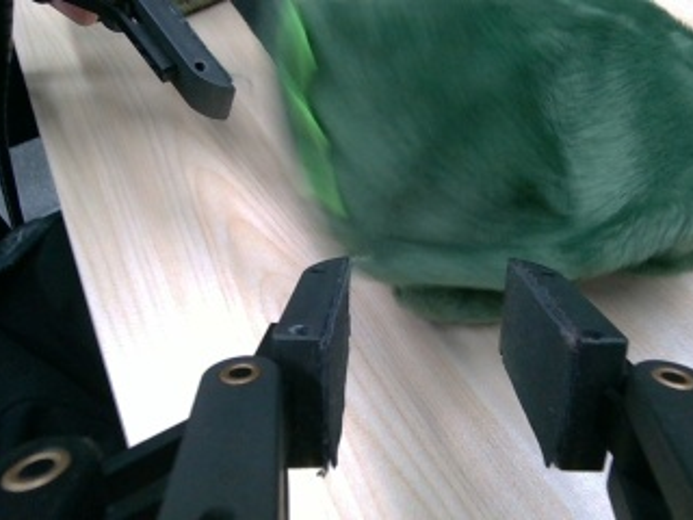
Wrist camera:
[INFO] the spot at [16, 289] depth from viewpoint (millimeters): 320
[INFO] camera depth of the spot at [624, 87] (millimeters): 127
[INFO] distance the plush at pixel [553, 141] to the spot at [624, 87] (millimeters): 25
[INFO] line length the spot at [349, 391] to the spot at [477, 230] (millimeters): 69
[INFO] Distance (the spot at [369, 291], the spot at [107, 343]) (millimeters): 106
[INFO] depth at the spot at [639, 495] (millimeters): 63
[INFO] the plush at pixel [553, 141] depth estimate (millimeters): 131
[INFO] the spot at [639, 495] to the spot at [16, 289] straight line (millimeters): 362
